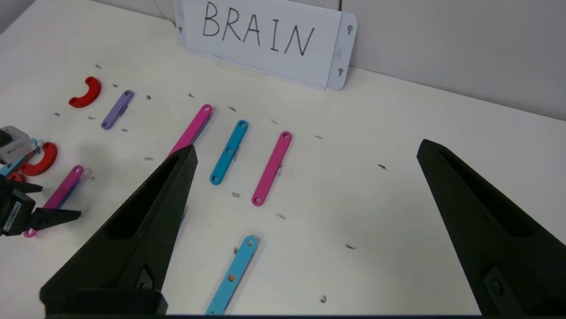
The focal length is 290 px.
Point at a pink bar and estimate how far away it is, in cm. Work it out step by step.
Position in the image: (268, 177)
Opposite edges: (255, 205), (288, 132)
Apparent size = sqrt((288 - 255)**2 + (205 - 132)**2) = 80 px
Actual size ~ 12.8 cm
Distance from the camera = focal length * actual size / apparent size = 290 * 12.8 / 80 = 46.4 cm
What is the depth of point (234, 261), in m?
0.387
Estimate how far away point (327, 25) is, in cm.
43.7
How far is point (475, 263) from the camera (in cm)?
9.5
